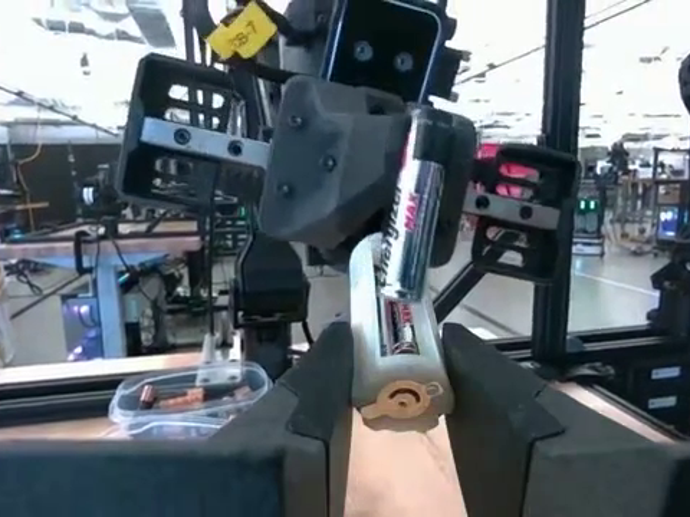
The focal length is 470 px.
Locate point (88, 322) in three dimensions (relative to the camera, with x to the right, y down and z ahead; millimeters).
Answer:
(-1110, 277, 2011)

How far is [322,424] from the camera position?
0.062 meters

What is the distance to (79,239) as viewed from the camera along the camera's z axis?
1.700 m

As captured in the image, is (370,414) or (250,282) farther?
(250,282)

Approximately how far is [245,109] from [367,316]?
0.437 feet

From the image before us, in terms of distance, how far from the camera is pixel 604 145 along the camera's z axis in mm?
4160

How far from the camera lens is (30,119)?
3.370 metres

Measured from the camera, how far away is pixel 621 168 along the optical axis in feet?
13.599

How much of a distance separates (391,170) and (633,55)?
4.785 metres

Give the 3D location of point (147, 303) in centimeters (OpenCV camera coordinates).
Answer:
(-91.6, 21.0, 216.0)

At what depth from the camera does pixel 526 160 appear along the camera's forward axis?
0.688ft

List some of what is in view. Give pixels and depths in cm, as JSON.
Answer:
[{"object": "cream-coloured battery holder", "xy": [387, 376], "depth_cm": 8.6}]

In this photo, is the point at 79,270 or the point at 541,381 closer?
the point at 541,381

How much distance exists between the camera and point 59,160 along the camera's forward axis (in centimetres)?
339.1

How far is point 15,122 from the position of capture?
10.922 ft

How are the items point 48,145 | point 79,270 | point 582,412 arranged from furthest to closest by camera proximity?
point 48,145, point 79,270, point 582,412

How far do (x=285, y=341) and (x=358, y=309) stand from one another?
1.452 ft

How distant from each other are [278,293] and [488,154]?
0.338 meters
